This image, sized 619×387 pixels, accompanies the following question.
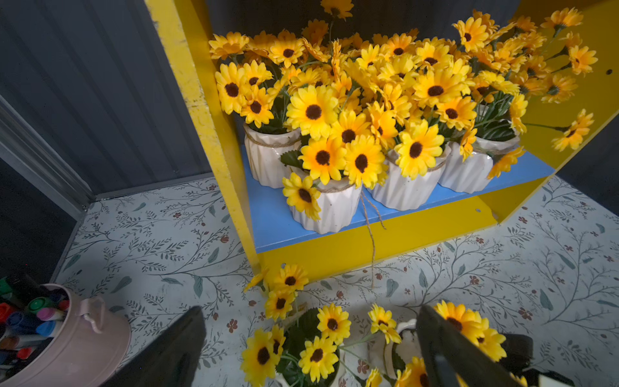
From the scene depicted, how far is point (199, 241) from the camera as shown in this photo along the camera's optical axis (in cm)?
41.9

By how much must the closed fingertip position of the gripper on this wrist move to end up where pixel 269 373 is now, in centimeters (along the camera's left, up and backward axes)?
(3.1, -7.8, -7.0)

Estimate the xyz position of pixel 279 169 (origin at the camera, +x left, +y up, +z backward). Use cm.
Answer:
(4.0, 2.9, -28.9)

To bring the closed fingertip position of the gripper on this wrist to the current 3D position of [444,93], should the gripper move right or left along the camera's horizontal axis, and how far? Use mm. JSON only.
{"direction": "right", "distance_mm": 113}

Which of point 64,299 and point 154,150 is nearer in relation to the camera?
point 64,299

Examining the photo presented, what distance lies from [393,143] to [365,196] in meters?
0.123

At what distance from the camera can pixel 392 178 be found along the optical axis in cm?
26.3

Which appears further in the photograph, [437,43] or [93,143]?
[93,143]

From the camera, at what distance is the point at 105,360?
0.901ft

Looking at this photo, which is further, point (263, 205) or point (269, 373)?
point (263, 205)

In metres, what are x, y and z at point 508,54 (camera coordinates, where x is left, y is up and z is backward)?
(-0.233, 0.153, -0.253)

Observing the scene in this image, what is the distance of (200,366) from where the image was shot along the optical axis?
11.64 inches

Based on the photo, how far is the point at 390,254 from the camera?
0.395 metres

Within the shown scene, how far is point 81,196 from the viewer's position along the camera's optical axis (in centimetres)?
48.8

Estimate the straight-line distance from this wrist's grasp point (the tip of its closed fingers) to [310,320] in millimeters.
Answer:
176

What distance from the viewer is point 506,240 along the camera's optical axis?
42.9cm

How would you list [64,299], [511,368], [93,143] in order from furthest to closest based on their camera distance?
[93,143], [64,299], [511,368]

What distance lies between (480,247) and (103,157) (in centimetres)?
79.5

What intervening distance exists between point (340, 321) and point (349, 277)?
0.530ft

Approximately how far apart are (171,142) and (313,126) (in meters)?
0.464

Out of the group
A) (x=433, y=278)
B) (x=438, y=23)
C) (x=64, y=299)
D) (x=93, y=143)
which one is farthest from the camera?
(x=438, y=23)

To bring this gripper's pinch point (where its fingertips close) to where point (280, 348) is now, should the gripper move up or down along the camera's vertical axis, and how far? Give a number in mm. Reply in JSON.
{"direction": "down", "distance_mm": 80}

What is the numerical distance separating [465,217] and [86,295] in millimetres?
701

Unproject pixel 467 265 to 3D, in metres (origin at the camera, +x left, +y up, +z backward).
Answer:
(-0.288, -0.124, -0.394)

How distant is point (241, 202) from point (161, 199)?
37.8 cm

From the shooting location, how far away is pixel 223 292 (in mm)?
359

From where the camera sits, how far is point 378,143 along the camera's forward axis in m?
0.167
